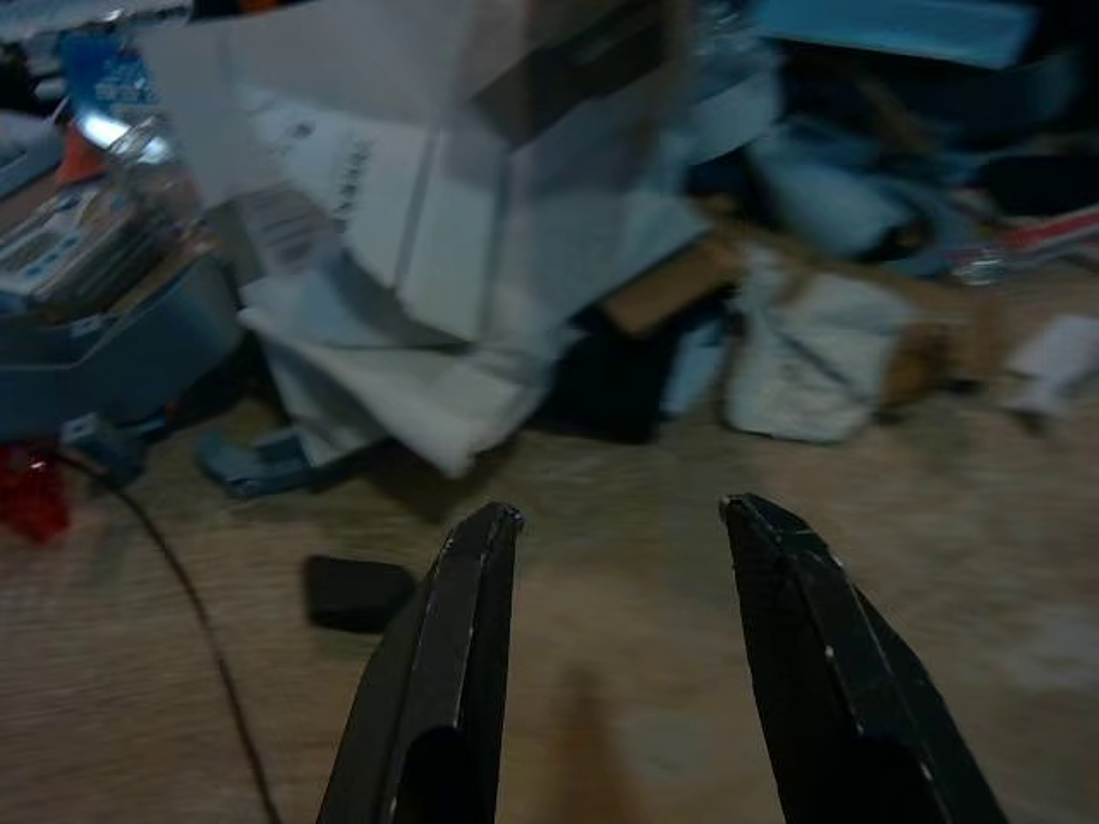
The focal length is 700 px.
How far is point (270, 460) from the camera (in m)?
0.239
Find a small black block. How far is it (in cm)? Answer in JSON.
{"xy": [358, 587], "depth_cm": 20.4}
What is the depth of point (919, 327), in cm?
23.5
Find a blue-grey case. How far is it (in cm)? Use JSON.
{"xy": [121, 354], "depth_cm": 23.9}
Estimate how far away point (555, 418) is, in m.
0.249
